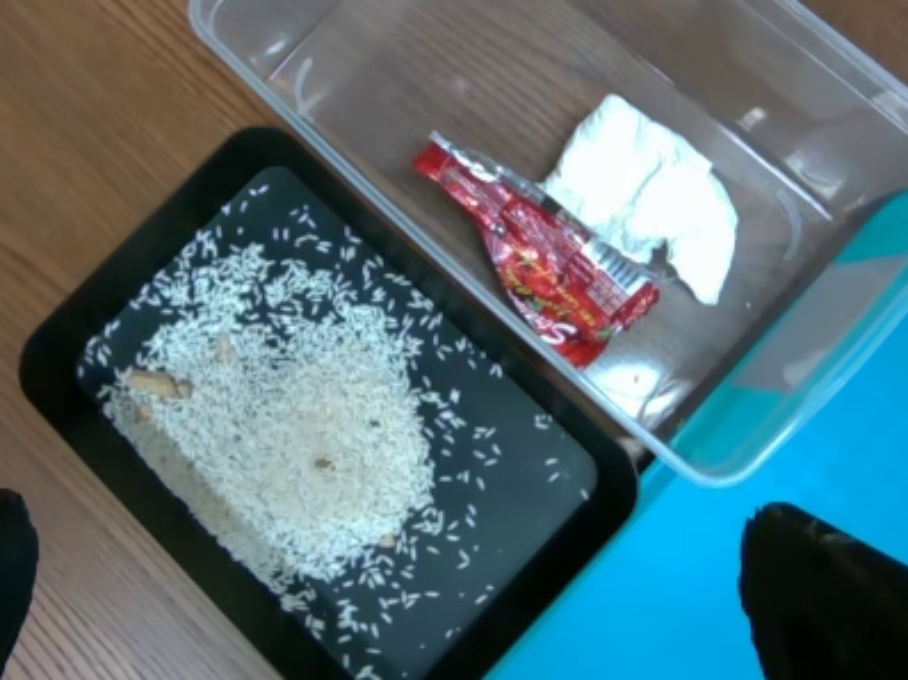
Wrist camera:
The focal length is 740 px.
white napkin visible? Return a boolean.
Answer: true
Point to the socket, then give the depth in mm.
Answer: no socket in this image
